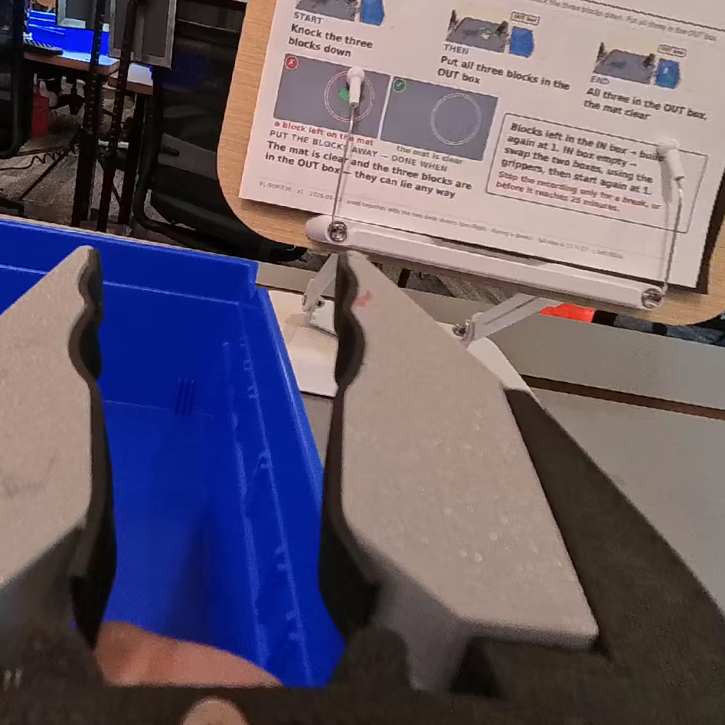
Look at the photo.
The camera depth at the point at (200, 654) is 18.5 centimeters.
The camera depth at the point at (189, 363) is 35.5 centimeters.
The camera depth at the point at (501, 604) is 7.1 centimeters.
The camera depth at the point at (556, 194) is 39.6 centimeters.
The camera depth at the point at (39, 264) is 30.9 centimeters.
The camera depth at the point at (703, 154) is 41.4 centimeters.
The distance of the point at (189, 363) from the point at (645, 575) is about 30.9 centimeters.
